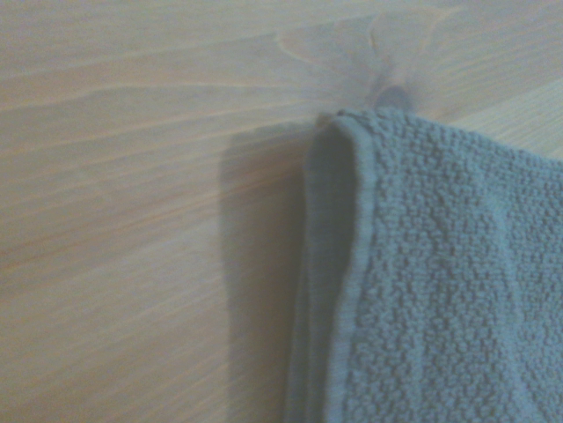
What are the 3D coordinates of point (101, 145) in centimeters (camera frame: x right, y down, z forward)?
(-4.3, -1.8, 13.1)

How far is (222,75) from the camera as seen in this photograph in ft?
0.499

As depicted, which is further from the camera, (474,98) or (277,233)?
(474,98)

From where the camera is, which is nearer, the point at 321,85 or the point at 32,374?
the point at 32,374

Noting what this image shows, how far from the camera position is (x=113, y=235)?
0.132 meters

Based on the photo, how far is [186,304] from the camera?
14.2cm

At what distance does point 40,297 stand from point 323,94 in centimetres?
10.4

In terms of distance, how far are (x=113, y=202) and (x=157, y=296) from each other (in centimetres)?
2.6

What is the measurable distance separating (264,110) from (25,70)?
0.214ft

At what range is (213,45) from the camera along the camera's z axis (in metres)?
0.151

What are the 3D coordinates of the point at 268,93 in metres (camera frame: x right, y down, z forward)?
(-0.003, -0.037, 0.161)

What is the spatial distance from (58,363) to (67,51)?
2.87 inches

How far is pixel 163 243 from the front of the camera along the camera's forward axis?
0.139 meters

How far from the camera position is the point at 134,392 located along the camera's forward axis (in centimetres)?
13.2

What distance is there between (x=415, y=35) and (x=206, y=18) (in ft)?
0.294

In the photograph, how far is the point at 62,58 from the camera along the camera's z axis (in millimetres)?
127

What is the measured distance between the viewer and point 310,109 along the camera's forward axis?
0.170 m

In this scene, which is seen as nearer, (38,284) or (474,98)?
(38,284)

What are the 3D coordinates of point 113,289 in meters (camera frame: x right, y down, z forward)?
(-0.040, 0.018, 0.131)

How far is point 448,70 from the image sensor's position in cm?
21.2

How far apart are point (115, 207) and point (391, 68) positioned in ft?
0.372
